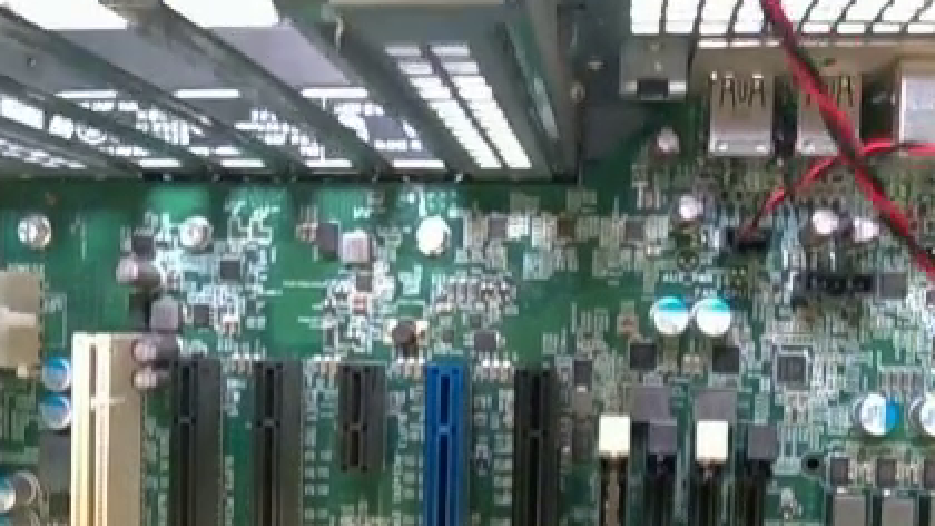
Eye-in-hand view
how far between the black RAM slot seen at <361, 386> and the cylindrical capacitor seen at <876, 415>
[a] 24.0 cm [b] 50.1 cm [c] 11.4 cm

c

